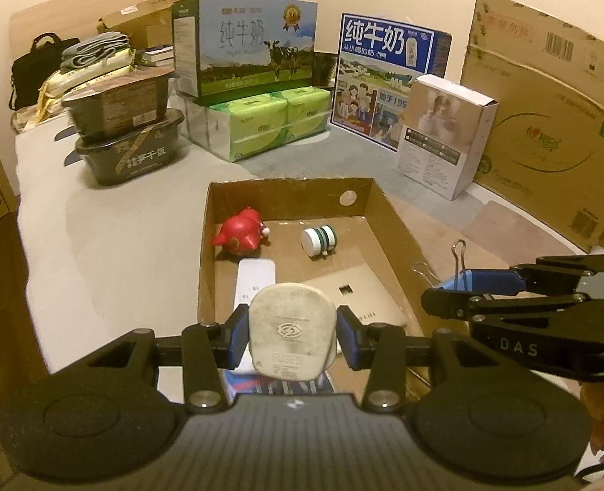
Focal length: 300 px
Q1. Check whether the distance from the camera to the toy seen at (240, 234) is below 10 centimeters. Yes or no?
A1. No

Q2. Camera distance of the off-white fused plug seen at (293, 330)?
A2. 13.7 centimeters

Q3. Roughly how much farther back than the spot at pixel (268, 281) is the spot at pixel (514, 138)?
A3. 15.1 centimeters

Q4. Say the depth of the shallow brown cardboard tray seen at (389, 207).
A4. 35.3 centimeters

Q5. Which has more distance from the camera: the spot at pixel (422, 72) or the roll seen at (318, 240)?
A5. The spot at pixel (422, 72)

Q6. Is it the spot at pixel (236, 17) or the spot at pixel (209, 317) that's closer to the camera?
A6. The spot at pixel (209, 317)

